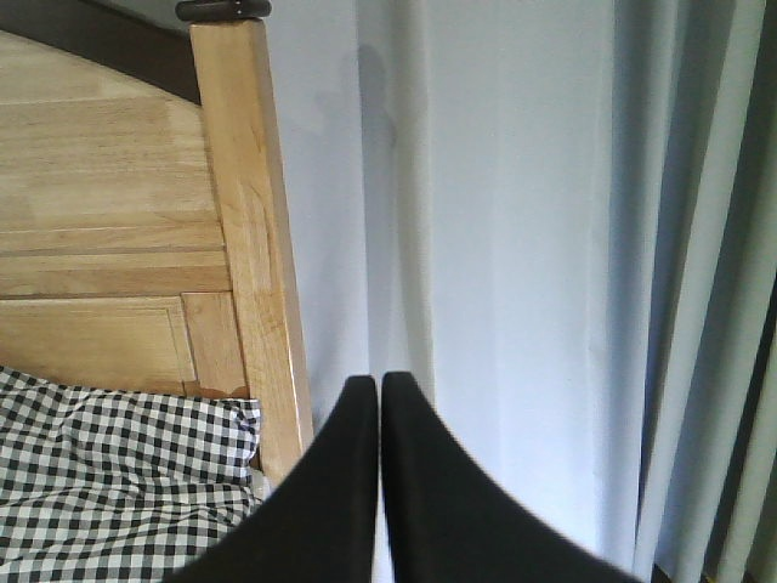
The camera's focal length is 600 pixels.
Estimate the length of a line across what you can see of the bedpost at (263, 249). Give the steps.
Physical size ≈ 7.2 cm
Edges: (228, 255), (290, 245)
Size in the image = √((290 − 228)² + (255 − 245)²) = 63 px
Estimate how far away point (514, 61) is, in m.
0.711
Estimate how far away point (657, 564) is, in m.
1.124
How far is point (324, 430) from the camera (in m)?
0.093
